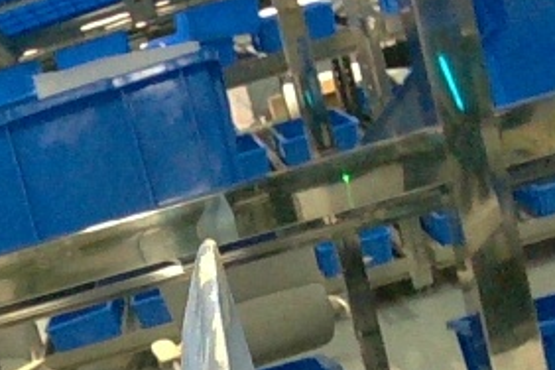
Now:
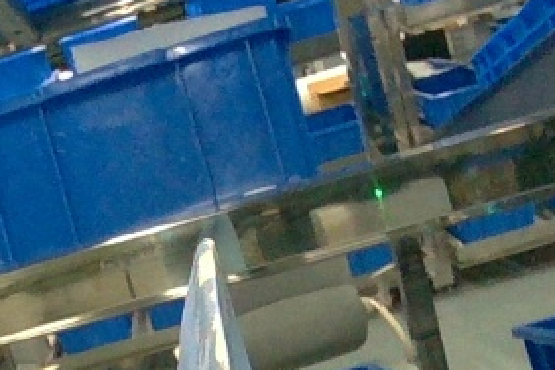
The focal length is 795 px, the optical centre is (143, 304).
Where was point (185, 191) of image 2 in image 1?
[131, 198]
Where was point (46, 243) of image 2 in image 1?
[12, 243]
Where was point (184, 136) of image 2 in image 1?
[129, 152]
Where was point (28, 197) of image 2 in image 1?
out of view
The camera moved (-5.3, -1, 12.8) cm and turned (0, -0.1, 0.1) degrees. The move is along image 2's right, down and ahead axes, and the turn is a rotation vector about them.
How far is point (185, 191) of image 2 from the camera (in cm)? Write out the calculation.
Same point in image 1: (131, 198)
Lens distortion: small
Without the rotation = (131, 198) rotated by (0, 0.1, -0.1) degrees = (132, 198)
Parallax in x = 132 − 185 = -53 px
Pixels from centre = 132 − 143 = -11 px
Depth = (focal length × move right − pixels from centre × move ahead) / parallax = (795 × (-5.3) − (-11) × 12.8) / (-53) = (-4213.5 − (-140.8)) / (-53) = -4072.7 / (-53) = 76.8 cm
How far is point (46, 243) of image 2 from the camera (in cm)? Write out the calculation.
Same point in image 1: (12, 243)
Lens distortion: small
Without the rotation = (12, 243) rotated by (0, 0.1, -0.1) degrees = (13, 243)
Parallax in x = 13 − 46 = -33 px
Pixels from centre = 13 − 143 = -130 px
Depth = (focal length × move right − pixels from centre × move ahead) / parallax = (795 × (-5.3) − (-130) × 12.8) / (-33) = (-4213.5 − (-1664)) / (-33) = -2549.5 / (-33) = 77.3 cm
